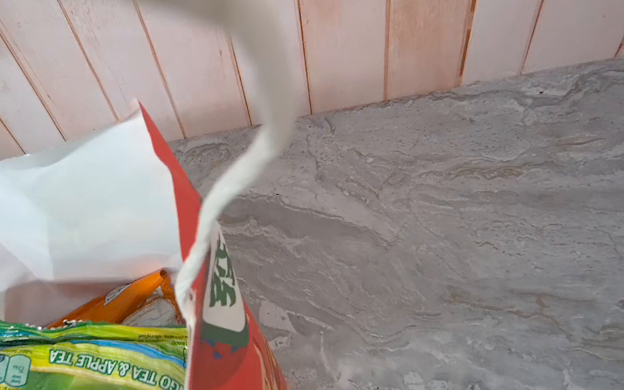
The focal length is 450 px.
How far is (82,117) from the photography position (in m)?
0.47

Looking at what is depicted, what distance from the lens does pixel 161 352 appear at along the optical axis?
0.545 ft

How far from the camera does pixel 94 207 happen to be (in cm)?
16.2

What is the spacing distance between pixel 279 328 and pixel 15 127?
387mm

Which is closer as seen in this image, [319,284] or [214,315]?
[214,315]

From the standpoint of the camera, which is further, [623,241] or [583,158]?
[583,158]

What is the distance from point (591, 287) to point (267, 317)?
0.733 feet

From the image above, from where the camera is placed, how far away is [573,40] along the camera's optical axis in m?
0.48

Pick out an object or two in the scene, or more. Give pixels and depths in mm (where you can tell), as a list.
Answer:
- orange packet (127,303): 211 mm
- white cord handle (265,85)

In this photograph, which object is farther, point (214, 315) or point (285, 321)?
point (285, 321)

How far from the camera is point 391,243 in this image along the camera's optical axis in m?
0.40

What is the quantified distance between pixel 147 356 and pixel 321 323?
0.21 m

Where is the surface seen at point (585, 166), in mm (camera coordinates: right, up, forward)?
(201, 16, 430)

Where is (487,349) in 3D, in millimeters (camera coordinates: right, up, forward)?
(115, -102, 346)

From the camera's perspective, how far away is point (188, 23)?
1.372 ft

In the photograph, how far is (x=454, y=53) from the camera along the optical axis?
477mm

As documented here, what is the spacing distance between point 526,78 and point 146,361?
444 millimetres

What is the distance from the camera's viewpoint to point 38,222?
166mm
